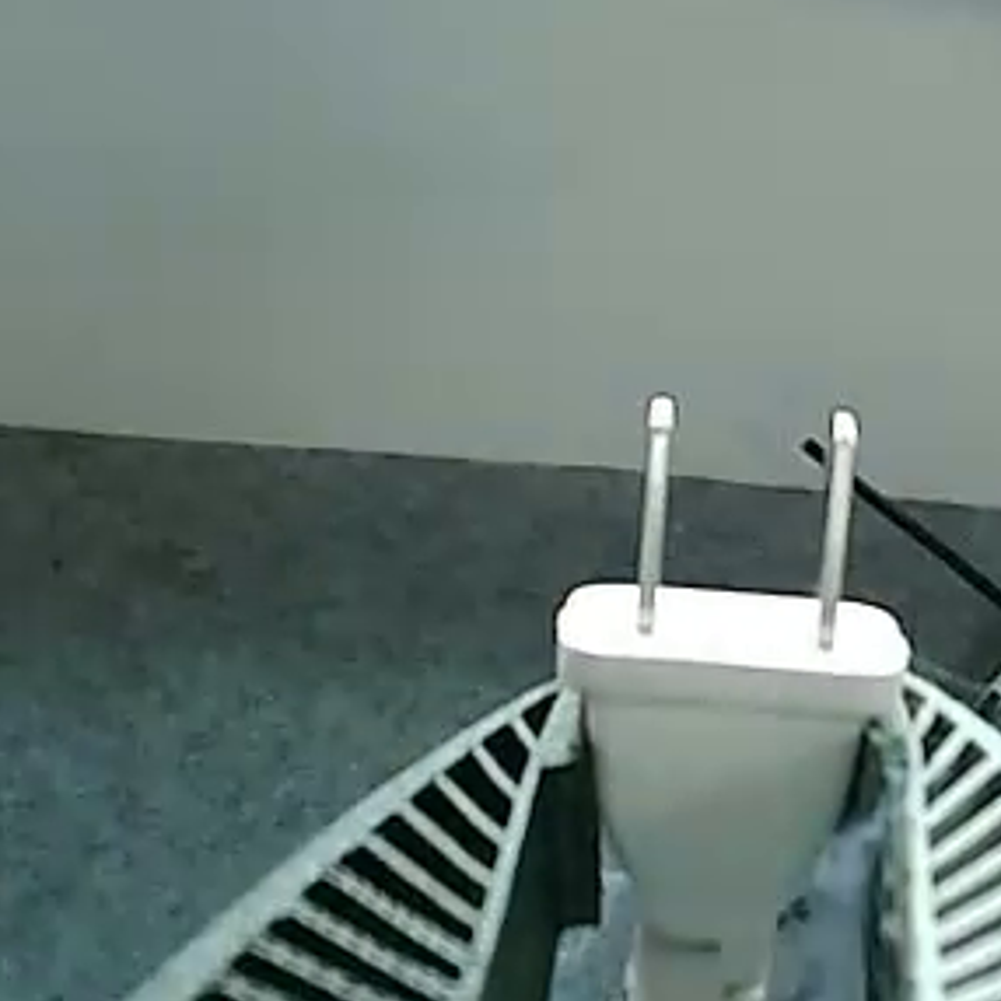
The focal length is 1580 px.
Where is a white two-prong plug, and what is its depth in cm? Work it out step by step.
Position in the image: (733, 701)
Edges: (561, 681), (840, 795)
Size in the image = √((840 − 561)² + (795 − 681)²) = 301 px
Physical size ≈ 2.5 cm
Depth = focal length × physical size / size in the image = 1580 × 2.5 / 301 = 13.1 cm
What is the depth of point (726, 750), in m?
0.129
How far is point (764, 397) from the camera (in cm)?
58.4
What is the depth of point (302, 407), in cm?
54.4
